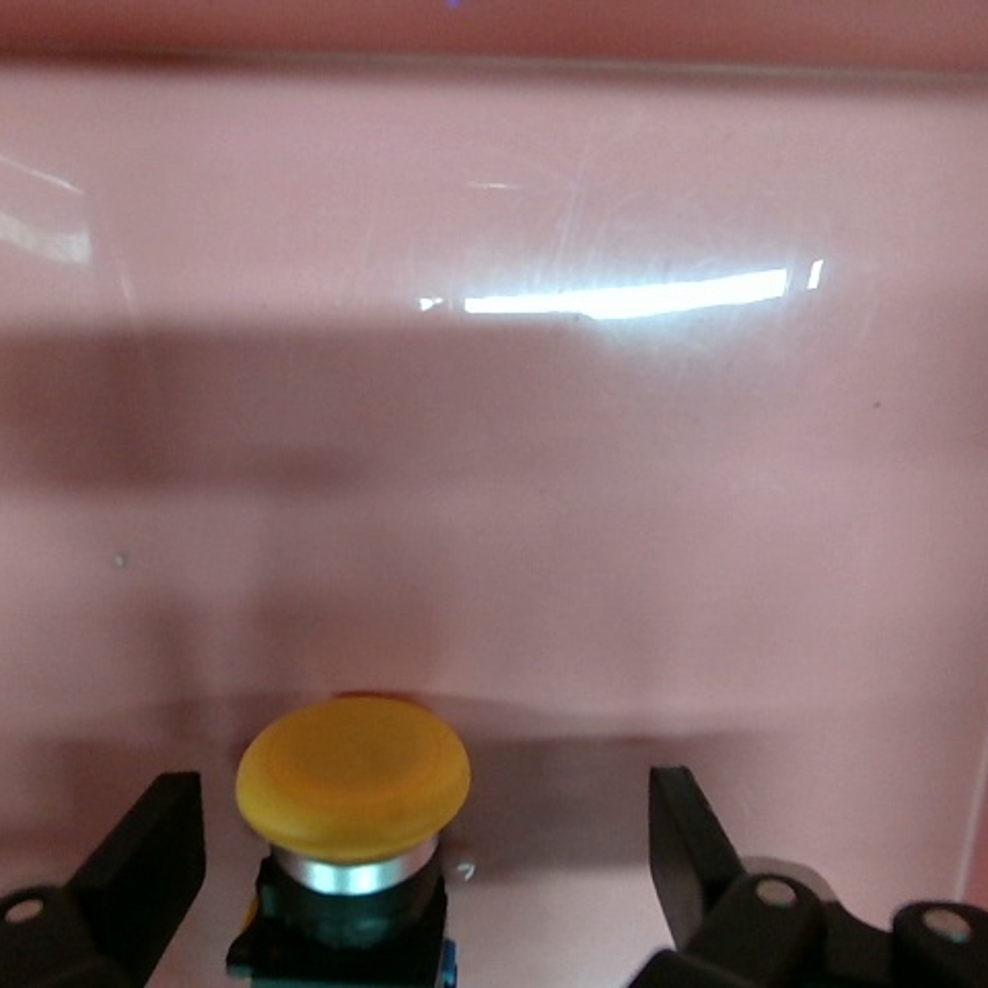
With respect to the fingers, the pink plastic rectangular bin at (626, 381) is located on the right.
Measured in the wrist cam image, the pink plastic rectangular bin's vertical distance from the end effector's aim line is 8cm up.
